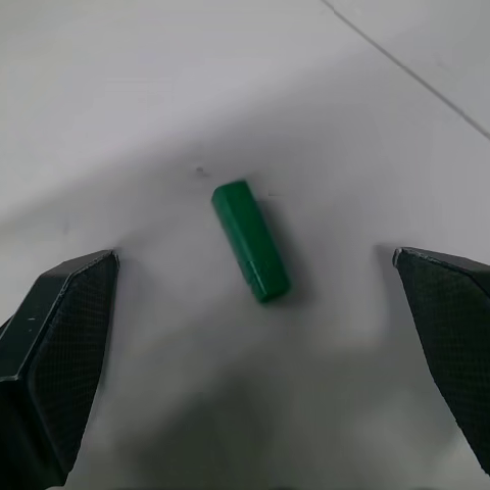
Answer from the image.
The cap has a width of 11 millimeters.
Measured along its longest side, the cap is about 34 millimeters.
